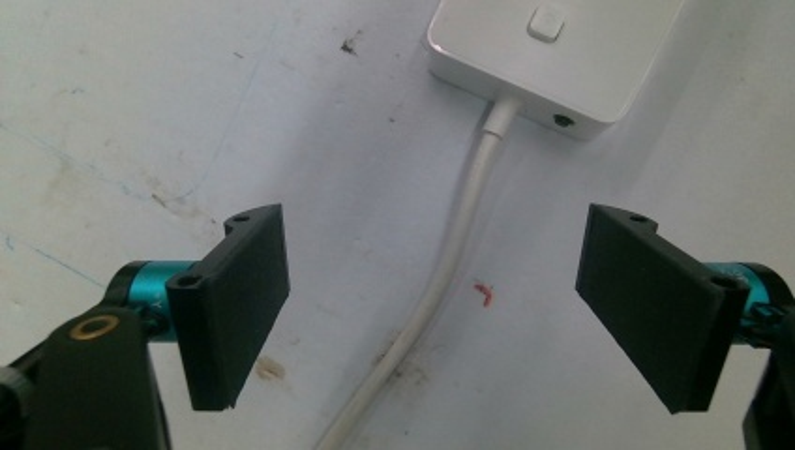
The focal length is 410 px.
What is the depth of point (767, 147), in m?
0.175
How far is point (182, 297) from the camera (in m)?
0.071
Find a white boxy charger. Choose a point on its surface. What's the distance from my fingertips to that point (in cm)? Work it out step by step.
Where the fingertips would meet: at (432, 252), depth ≈ 11.4 cm
White boxy charger: at (565, 51), depth ≈ 15.8 cm
Forward = object depth - fingertip depth = 15.8 - 11.4 = 4.4 cm
Right of the fingertips ≈ 5.6 cm
Down from the fingertips ≈ -7.5 cm
Total distance = sqrt(forward^2 + right^2 + down^2) = sqrt(4.4^2 + 5.6^2 + (-7.5)^2) = 10.3 cm
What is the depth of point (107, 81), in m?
0.218
